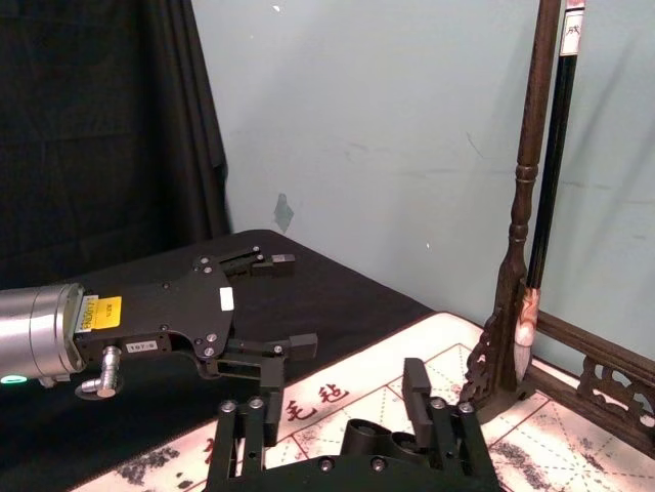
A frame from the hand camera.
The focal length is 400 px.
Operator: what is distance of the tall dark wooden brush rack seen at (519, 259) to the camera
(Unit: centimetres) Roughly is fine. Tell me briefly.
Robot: I'd say 28 cm.
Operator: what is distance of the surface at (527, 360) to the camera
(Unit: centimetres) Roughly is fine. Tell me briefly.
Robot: I'd say 28 cm.
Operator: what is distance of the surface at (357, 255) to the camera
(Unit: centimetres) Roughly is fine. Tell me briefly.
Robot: I'd say 60 cm.
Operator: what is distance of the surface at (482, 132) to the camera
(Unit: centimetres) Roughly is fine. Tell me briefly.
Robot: I'd say 39 cm.
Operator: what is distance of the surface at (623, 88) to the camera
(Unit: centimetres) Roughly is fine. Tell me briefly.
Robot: I'd say 29 cm.
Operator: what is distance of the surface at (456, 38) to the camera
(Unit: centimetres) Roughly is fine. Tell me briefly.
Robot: I'd say 39 cm.
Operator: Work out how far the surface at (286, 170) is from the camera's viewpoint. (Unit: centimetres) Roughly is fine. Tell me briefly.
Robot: The depth is 69 cm.
